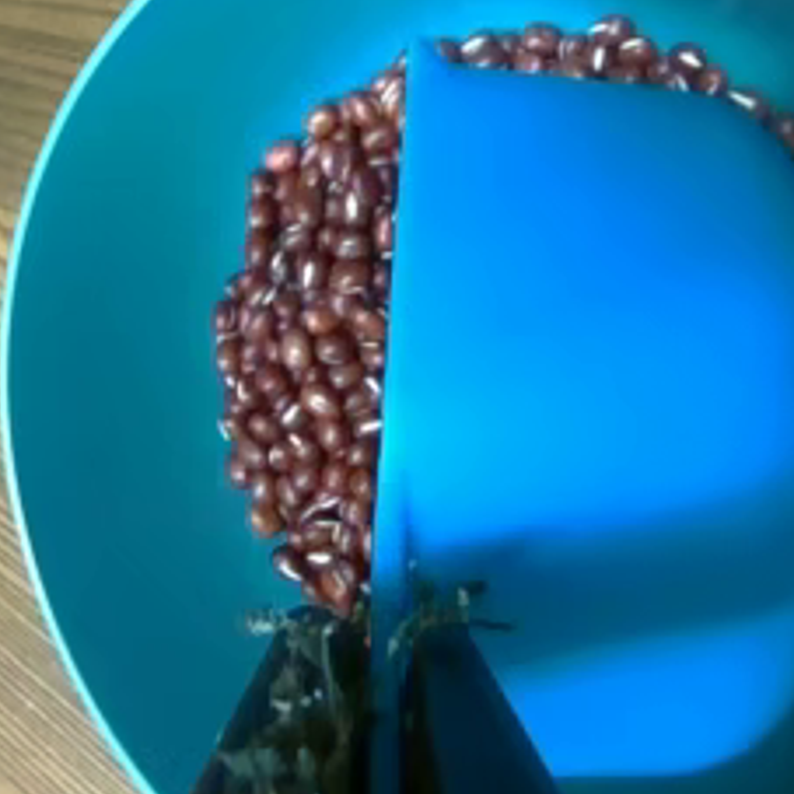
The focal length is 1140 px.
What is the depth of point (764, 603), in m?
0.106
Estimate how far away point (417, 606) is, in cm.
9.0
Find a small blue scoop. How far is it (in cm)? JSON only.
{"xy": [617, 403], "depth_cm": 10.2}
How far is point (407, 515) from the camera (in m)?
0.097
